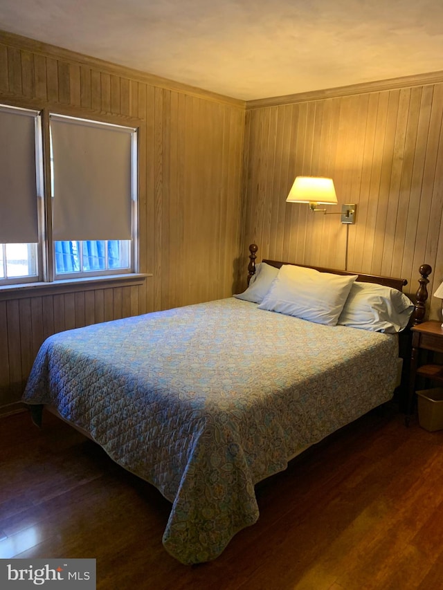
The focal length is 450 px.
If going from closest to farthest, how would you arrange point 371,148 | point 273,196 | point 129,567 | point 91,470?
point 129,567 → point 91,470 → point 371,148 → point 273,196

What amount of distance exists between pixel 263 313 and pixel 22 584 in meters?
2.30

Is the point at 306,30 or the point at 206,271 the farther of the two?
the point at 206,271

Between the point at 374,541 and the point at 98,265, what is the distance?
262 centimetres

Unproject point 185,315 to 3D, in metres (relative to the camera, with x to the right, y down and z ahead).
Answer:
(-0.27, 0.15, 3.33)

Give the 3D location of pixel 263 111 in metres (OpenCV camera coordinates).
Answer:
(0.39, -1.70, 4.13)

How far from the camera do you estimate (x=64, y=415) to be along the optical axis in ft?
8.38

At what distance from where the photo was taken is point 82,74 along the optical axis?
3086 mm

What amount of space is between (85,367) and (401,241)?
8.08 ft

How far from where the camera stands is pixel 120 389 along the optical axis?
2195 millimetres

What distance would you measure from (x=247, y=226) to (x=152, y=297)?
4.03 feet

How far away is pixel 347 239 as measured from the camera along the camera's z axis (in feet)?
12.2

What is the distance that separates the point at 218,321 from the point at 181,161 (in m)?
1.51

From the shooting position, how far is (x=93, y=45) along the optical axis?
285cm

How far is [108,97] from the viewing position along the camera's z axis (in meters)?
3.25

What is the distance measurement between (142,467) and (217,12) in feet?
7.52

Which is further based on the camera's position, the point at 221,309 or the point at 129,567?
the point at 221,309

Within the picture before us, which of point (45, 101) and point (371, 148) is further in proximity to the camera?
point (371, 148)

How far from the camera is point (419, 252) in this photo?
332cm

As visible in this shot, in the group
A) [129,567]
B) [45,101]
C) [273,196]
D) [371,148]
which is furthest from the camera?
[273,196]

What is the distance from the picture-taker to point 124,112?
3.36m

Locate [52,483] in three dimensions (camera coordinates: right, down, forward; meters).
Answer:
(-0.88, 0.99, 2.33)

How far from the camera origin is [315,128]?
12.5 ft
